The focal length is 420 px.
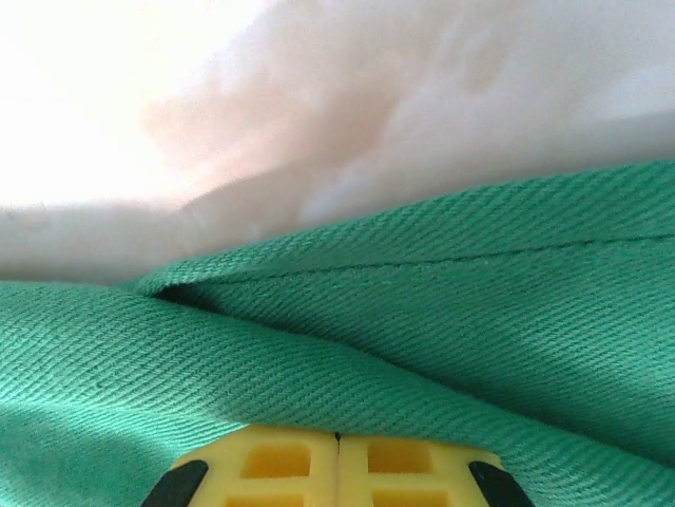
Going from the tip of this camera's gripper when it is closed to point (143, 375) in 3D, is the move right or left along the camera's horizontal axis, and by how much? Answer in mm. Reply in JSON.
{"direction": "left", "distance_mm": 33}

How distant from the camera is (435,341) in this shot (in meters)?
0.074

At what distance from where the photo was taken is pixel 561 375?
0.073 meters

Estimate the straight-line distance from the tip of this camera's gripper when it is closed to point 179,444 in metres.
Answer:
0.039

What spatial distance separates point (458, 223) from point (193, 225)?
0.165 feet

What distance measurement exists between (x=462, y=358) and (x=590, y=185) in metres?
0.035

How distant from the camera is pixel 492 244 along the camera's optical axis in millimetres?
65

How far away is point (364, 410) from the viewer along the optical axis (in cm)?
6.8

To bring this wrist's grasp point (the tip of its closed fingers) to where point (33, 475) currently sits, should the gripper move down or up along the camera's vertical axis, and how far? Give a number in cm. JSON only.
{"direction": "down", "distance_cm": 2.1}

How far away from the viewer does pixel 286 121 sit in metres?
0.065

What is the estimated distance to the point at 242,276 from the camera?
0.248ft

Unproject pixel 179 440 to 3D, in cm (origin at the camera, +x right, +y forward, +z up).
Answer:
(-3.7, 9.6, -4.3)

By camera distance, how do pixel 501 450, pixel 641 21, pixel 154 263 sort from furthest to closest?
pixel 154 263, pixel 501 450, pixel 641 21

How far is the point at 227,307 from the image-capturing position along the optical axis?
7.8 cm

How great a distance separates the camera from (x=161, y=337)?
0.070 meters

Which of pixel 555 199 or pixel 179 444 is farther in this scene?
pixel 179 444

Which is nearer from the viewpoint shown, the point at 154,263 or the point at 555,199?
the point at 555,199

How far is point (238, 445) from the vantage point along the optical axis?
0.223ft

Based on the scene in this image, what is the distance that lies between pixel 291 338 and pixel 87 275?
0.189 ft

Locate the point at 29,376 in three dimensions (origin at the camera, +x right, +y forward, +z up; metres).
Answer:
(-0.054, 0.072, -0.021)

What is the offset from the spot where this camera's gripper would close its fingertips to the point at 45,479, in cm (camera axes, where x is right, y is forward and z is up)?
(-7.7, 1.4, -2.2)

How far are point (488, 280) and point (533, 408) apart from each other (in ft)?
0.094

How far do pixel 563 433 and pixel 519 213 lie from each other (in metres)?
0.041

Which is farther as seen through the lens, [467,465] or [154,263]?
[154,263]

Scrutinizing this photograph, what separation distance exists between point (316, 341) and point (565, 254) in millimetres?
43

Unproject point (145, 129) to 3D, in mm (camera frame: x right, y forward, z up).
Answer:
(-34, 72, 23)

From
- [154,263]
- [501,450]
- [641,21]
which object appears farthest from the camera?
[154,263]
